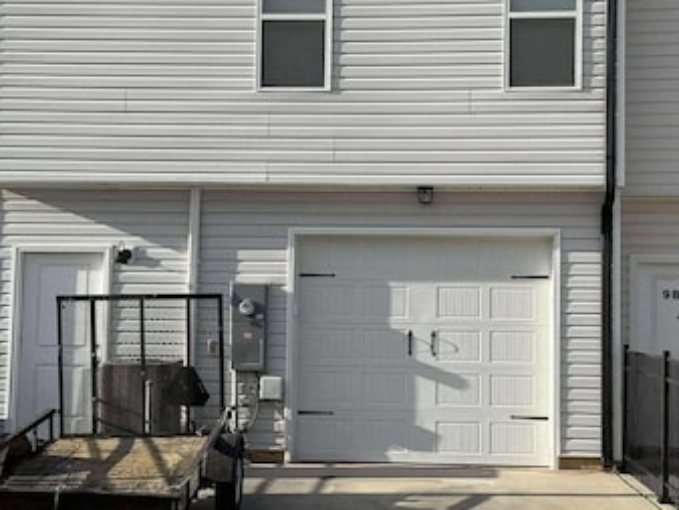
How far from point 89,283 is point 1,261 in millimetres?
938

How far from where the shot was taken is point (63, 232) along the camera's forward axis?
10.5 metres

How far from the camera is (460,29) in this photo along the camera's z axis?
1007 cm

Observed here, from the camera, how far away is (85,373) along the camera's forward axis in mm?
10340

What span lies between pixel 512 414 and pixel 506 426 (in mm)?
138

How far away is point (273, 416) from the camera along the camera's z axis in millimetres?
10286

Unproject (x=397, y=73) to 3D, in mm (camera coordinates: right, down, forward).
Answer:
(593, -1835, 10091)

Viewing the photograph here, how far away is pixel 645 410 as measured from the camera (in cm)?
939

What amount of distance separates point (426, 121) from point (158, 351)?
11.9 ft

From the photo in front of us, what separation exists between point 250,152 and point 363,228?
140 cm

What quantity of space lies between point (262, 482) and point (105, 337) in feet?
7.81

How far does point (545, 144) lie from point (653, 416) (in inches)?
111

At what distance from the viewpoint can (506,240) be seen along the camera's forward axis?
1033 centimetres

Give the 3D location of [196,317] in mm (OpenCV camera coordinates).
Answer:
(-1480, 647, 10420)

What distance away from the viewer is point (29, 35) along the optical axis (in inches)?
405

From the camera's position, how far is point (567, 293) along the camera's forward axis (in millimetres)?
10142

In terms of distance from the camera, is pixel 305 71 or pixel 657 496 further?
pixel 305 71

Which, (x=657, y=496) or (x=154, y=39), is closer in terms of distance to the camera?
(x=657, y=496)

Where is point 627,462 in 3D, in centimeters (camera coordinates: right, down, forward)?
(289, 208, 997)

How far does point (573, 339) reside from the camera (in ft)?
33.1

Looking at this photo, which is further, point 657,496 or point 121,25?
point 121,25
